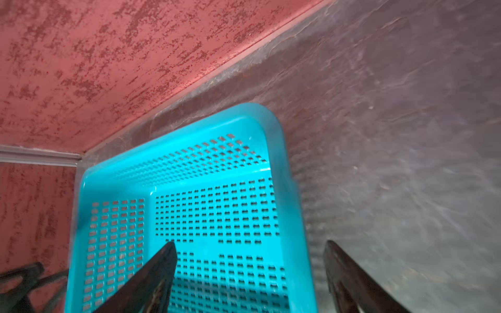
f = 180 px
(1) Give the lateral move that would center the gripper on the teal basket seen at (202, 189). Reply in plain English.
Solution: Looks like 0.08 m to the left.
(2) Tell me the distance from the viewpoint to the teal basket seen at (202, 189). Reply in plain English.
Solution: Approximately 0.30 m.
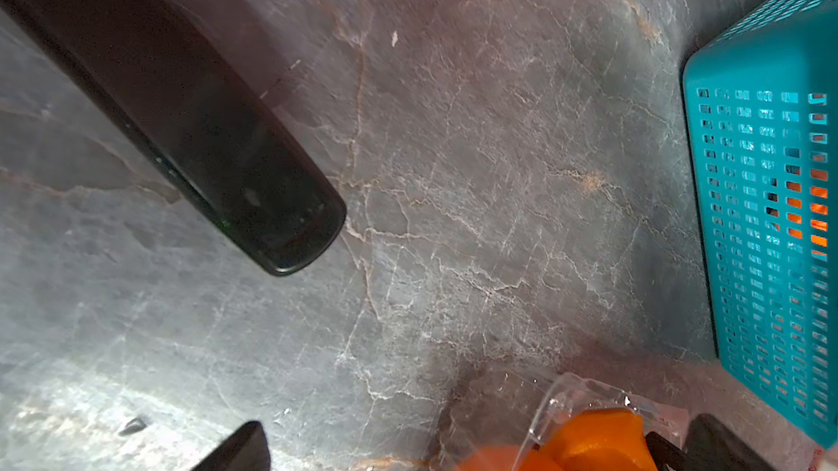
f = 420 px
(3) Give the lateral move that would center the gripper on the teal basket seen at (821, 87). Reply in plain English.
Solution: Looks like 0.18 m to the right.
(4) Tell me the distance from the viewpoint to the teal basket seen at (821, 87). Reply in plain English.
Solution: Approximately 0.22 m.
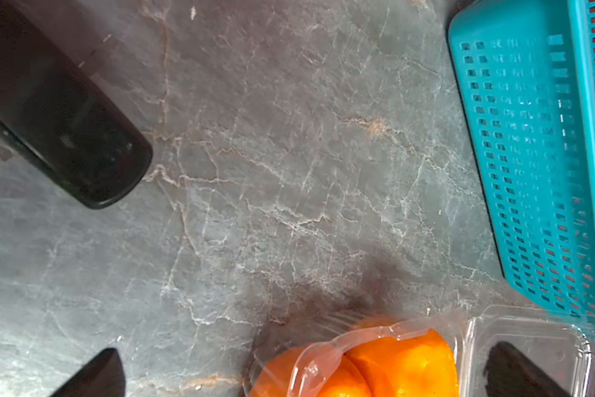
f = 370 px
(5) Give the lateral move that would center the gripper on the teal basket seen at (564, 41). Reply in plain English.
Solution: Looks like 0.16 m to the right.
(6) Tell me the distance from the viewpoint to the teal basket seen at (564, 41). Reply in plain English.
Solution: Approximately 0.23 m.
